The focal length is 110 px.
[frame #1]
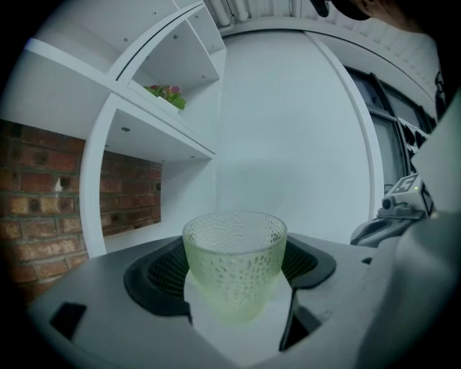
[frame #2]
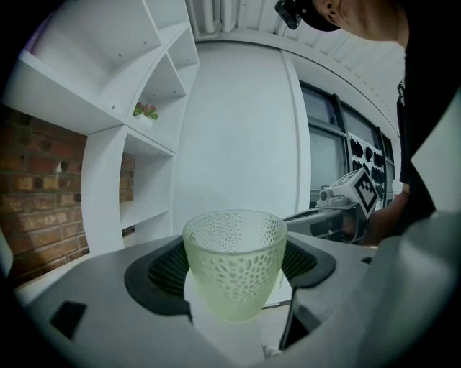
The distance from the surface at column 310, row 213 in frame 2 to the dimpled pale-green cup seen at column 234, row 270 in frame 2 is 8 inches.
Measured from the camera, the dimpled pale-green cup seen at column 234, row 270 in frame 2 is 2 inches away.
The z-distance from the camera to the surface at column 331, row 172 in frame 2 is 39 inches.
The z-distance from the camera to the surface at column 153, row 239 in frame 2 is 17 inches.
